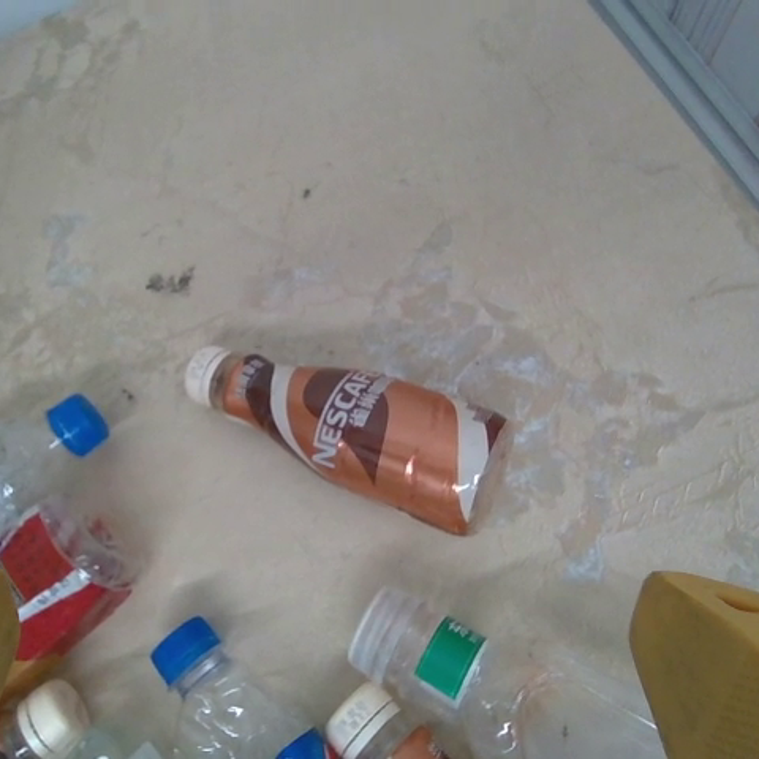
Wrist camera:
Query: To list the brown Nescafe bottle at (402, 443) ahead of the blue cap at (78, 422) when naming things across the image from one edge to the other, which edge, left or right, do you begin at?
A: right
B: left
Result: A
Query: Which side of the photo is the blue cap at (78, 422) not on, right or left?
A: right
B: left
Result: A
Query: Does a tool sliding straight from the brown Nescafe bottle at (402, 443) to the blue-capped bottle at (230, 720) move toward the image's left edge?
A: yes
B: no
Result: A
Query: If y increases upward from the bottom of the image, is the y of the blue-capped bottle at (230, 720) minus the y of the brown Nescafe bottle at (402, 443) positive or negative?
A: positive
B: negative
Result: B
